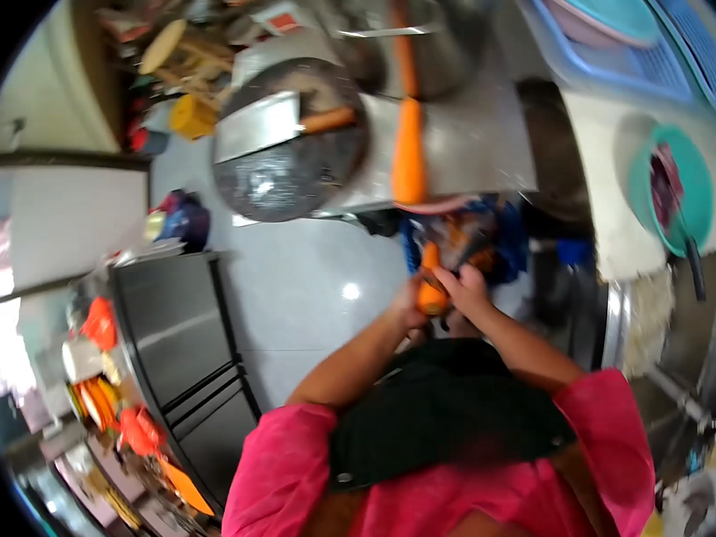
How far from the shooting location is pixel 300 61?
436 mm

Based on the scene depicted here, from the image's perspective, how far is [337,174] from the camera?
17.64 inches

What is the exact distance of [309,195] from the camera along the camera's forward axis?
0.468 meters

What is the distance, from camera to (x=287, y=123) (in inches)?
17.31

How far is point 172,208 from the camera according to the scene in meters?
1.285

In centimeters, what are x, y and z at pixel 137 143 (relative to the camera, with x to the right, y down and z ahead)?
(-152.0, -84.1, 126.6)

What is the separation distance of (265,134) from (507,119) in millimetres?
443

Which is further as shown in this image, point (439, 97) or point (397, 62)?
point (439, 97)

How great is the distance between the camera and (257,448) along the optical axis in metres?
0.241

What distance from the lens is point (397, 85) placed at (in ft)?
1.329

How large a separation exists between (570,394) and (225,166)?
0.703 metres

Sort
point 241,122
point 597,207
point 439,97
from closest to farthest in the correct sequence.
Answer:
point 597,207 < point 439,97 < point 241,122

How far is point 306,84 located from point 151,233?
1.416 meters

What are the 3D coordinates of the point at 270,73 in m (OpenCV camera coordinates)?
(-0.196, -0.412, 0.457)

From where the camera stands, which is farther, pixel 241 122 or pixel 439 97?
pixel 241 122

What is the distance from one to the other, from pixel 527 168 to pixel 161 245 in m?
1.401

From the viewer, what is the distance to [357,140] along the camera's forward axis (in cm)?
44.1

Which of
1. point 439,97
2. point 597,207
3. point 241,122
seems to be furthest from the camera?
point 241,122

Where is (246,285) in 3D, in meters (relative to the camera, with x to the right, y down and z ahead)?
(-0.629, 0.095, 1.460)

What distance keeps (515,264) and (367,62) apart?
2.157 ft

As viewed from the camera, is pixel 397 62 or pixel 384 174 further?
pixel 384 174

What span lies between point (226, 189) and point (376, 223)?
576 millimetres

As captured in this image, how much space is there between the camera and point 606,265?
31.6 centimetres
